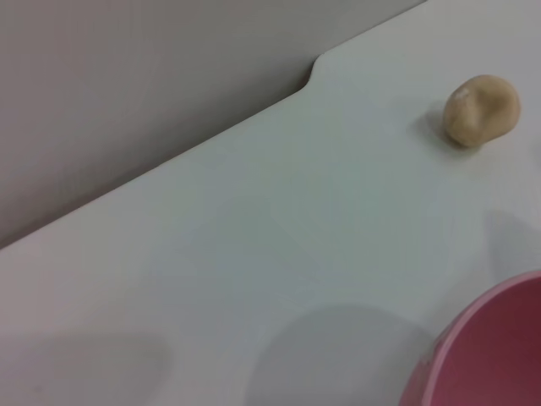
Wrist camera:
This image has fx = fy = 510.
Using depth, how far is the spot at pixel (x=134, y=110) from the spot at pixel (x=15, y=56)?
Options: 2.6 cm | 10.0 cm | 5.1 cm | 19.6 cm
10.0 cm
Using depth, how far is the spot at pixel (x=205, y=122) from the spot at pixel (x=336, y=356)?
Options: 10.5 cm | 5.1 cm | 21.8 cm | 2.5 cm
21.8 cm
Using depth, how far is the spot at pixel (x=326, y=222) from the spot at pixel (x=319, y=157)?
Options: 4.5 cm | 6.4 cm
6.4 cm
